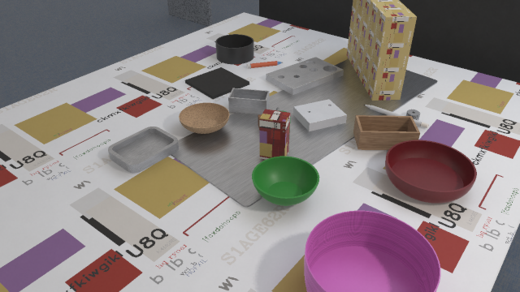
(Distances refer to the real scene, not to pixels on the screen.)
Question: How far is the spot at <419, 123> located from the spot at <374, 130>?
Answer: 9.5 centimeters

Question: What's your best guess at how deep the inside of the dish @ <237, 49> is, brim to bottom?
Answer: 3.3 centimeters

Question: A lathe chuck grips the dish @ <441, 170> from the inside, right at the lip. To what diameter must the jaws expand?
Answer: 12.9 centimeters

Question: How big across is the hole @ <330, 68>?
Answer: 3.2 centimeters

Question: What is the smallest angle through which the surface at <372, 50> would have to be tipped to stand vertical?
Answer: 0 degrees

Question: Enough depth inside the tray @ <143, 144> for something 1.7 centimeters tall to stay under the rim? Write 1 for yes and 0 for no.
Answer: 0

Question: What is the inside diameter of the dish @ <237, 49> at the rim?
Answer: 8.8 centimeters

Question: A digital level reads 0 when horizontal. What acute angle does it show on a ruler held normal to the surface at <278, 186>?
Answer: 89 degrees

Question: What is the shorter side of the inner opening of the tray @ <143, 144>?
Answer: 6.7 centimeters

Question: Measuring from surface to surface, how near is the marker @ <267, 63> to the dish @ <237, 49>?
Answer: 2.5 centimeters

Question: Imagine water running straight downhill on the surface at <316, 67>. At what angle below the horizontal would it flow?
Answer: 7 degrees

